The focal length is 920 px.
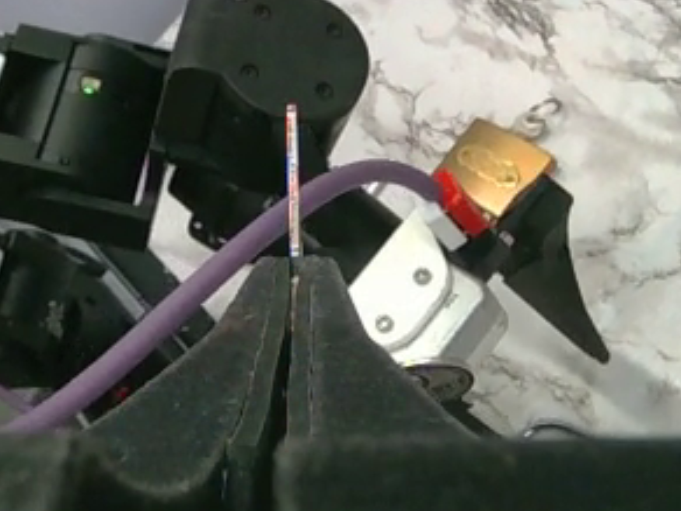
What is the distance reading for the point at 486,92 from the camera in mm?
614

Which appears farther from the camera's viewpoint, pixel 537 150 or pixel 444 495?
pixel 537 150

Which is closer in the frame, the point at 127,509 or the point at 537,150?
the point at 127,509

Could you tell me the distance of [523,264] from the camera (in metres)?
0.395

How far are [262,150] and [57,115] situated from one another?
0.079m

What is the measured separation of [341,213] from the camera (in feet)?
1.214

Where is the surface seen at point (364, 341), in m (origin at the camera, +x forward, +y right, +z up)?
(0.107, 0.003, -0.010)

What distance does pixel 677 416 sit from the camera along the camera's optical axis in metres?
0.464

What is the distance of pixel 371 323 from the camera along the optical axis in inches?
11.95

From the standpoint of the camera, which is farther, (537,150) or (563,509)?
(537,150)

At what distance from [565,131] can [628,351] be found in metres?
0.149

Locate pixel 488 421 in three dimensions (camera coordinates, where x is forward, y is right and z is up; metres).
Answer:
(0.515, 0.081, -0.090)

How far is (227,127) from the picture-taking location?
329mm

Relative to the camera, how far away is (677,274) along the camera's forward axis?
1.621ft

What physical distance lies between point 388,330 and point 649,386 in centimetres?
23.2

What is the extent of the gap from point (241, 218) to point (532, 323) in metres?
0.217

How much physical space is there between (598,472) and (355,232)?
33.8 centimetres

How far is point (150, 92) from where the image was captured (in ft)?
1.154

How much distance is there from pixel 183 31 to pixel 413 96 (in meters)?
0.346

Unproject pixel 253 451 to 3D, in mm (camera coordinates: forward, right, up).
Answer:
(77, -7, -16)

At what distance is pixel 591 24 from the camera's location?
593mm
